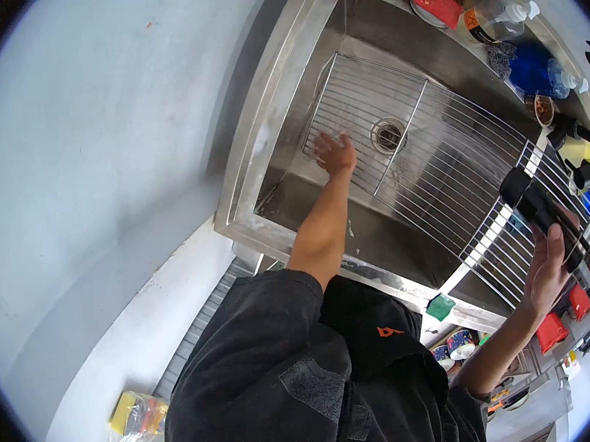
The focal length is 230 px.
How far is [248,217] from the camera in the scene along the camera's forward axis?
1.587ft

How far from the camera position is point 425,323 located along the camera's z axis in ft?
5.654

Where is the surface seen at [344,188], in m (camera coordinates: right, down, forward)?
(0.103, -0.069, 0.464)

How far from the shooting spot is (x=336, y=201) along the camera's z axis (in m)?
0.420

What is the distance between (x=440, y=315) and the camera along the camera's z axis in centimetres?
50.6

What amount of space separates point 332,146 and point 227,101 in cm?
30.1

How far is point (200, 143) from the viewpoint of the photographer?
46.4cm

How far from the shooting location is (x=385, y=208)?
0.698 m

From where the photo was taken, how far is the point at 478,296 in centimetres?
56.7

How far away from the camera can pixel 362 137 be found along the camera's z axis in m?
0.611

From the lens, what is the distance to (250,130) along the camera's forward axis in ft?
1.248

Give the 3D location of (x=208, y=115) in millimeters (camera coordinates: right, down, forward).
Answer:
(-192, -232, 435)

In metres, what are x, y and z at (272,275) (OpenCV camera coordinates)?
(-0.029, 0.070, 0.283)

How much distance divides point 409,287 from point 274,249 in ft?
1.138

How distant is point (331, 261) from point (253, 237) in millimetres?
223
